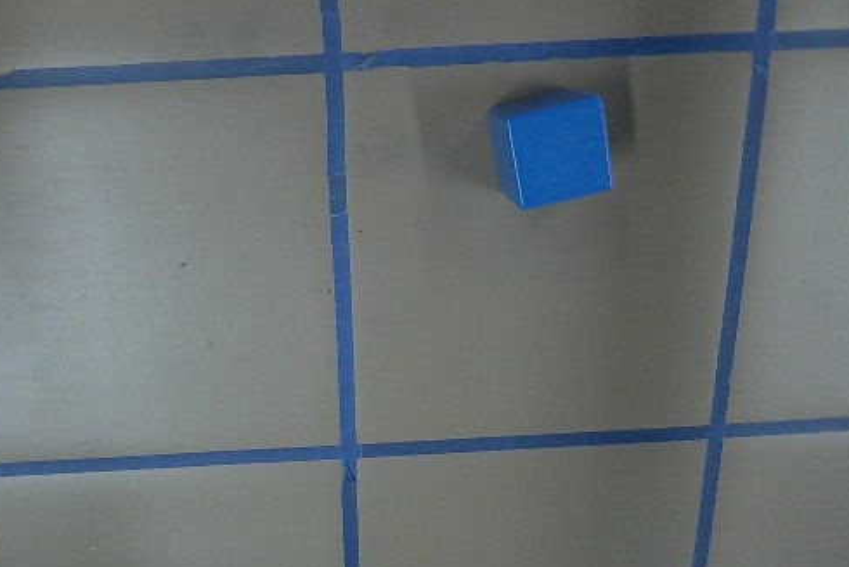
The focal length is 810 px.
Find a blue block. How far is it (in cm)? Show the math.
Position in the image: (551, 136)
Edges: (496, 160), (606, 138)
Span in pixels = √((606 − 496)² + (160 − 138)²) = 112 px
True span ≈ 5.8 cm
Distance from the camera = focal length × true span ÷ span in pixels = 810 × 5.8 ÷ 112 = 41.9 cm
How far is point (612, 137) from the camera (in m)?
0.457
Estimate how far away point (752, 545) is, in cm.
54.8
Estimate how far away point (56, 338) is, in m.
0.488
